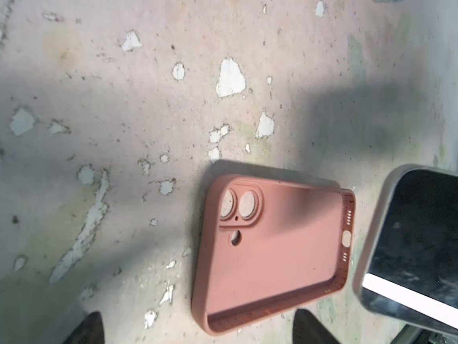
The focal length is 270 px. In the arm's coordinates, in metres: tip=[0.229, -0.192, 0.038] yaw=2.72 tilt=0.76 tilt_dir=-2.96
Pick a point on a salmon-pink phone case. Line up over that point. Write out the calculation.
Salmon-pink phone case: pixel (274, 249)
Spot straight below the gripper: (154, 290)
Offset right in the image ≈ 0.083 m
Offset up in the image ≈ -0.001 m
Image right, in the arm's axes = (cos(yaw), sin(yaw)) = (cos(2.72), sin(2.72)) = (-0.912, 0.409)
Image up, in the arm's axes = (-sin(yaw), cos(yaw)) = (-0.409, -0.912)
Move = offset right × image right + offset up × image up = 0.083 × (-0.912, 0.409) + (-0.001) × (-0.409, -0.912) = (-0.075, 0.035) m
New position = tip + move = (0.229, -0.192) + (-0.075, 0.035) = (0.154, -0.157) m
Distance to move = √((-0.075)² + 0.035²) = 0.083 m
Lined up before the move (within 0.02 m)? 0.083 ≥ 0.02, so no
